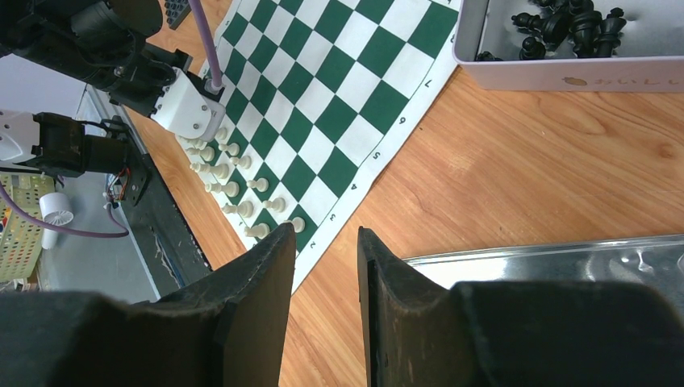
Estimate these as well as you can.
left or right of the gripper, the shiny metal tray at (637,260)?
Right
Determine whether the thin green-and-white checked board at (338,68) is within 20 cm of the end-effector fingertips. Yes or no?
No
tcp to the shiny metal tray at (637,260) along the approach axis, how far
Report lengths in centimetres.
1.5 cm
